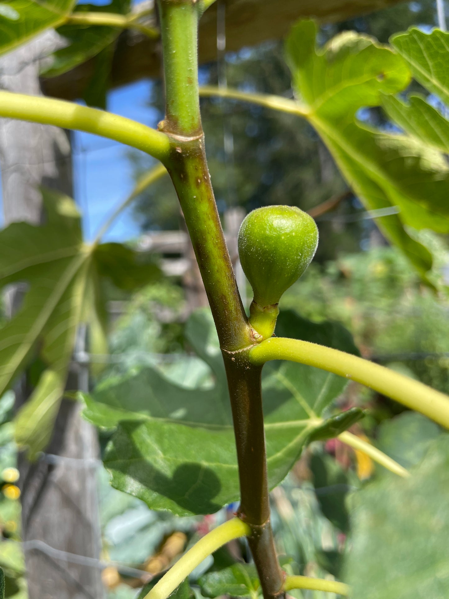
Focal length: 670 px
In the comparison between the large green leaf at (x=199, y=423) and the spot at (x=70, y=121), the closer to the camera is the spot at (x=70, y=121).
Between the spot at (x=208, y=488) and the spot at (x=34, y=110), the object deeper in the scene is the spot at (x=208, y=488).
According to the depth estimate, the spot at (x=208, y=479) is 6.7 inches from the camera.
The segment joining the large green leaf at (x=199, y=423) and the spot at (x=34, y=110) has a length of 4.3 inches.
